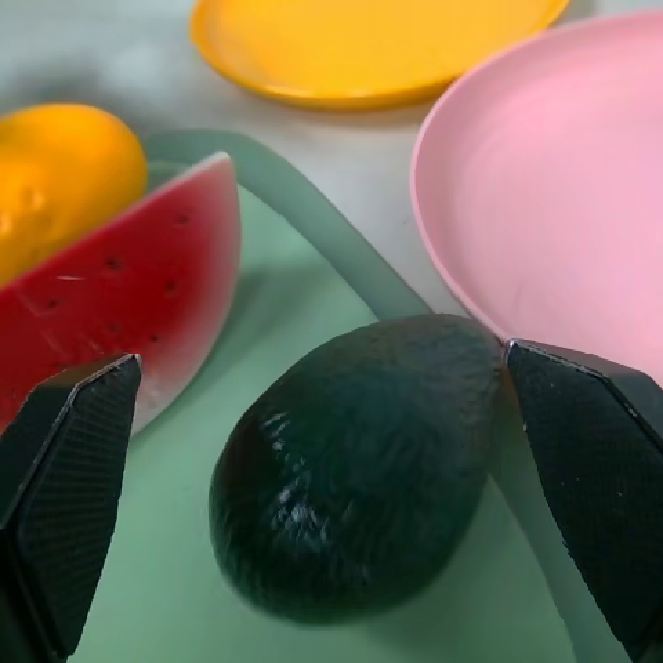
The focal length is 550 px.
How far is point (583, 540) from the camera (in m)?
0.077
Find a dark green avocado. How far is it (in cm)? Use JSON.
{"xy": [363, 468], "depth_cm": 9.5}
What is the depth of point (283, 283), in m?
0.201
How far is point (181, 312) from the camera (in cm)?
17.1
